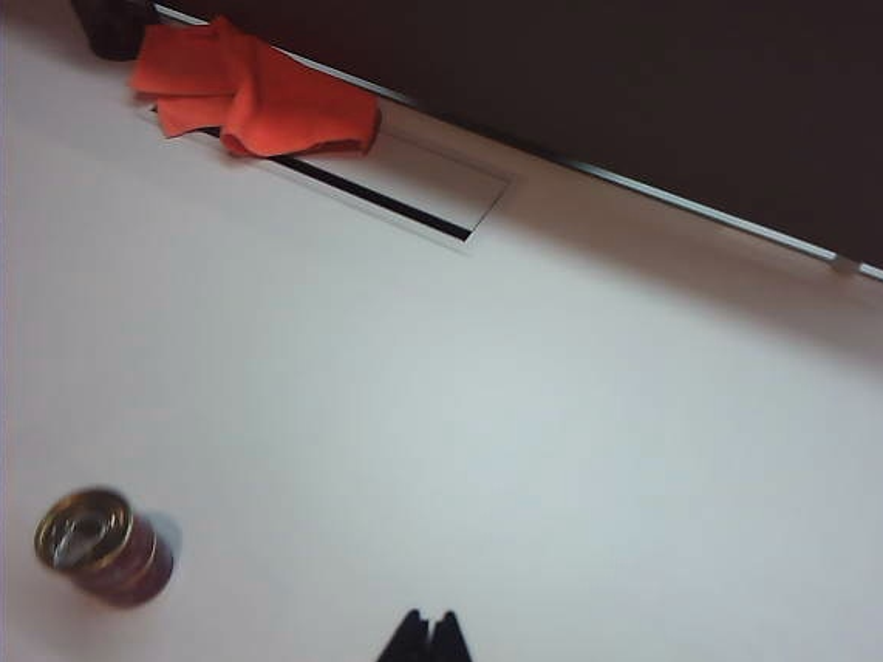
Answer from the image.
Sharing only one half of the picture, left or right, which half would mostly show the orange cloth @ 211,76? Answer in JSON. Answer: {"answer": "left"}
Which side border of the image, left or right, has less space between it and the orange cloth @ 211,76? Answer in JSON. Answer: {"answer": "left"}
